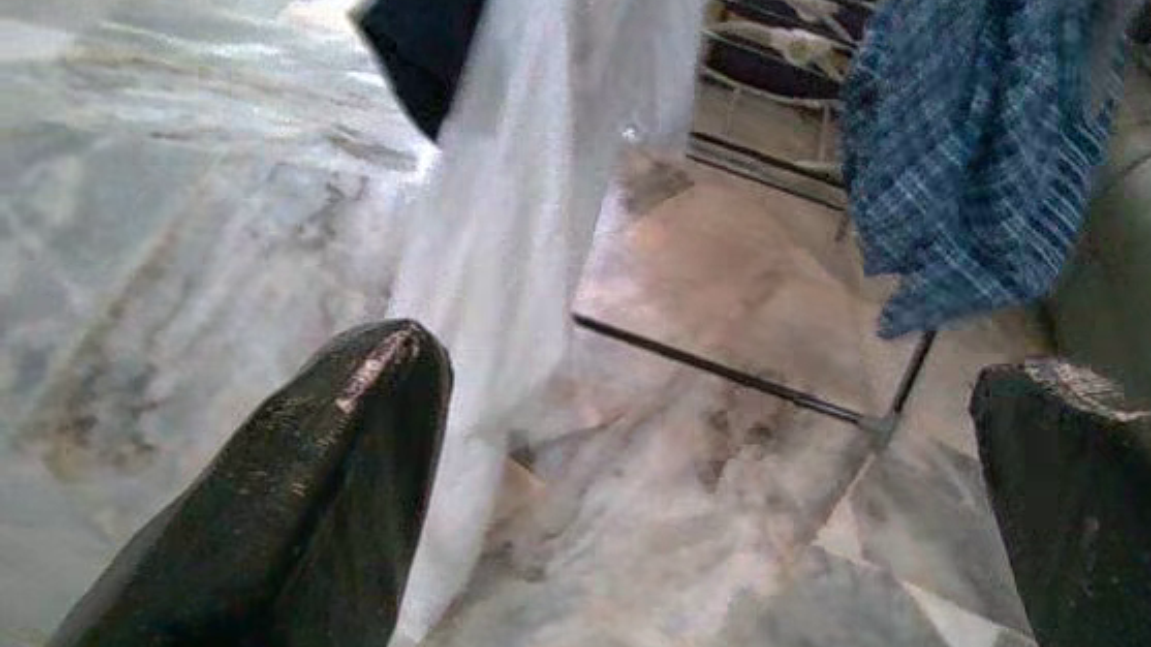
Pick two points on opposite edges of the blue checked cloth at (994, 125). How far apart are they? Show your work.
True size ≈ 19.6 cm
Endpoints: (844, 85), (1102, 154)
Size in the image = √((1102 - 844)² + (154 - 85)²) = 267 px
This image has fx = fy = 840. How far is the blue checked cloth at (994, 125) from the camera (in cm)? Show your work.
Depth = focal length · true size / size in the image = 840 · 19.6 / 267 = 61.7 cm
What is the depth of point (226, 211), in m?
1.298
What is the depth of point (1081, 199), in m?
0.618
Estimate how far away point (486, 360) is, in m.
0.585
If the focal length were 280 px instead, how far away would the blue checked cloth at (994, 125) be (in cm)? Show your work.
Depth = focal length · true size / size in the image = 280 · 19.6 / 267 = 20.6 cm
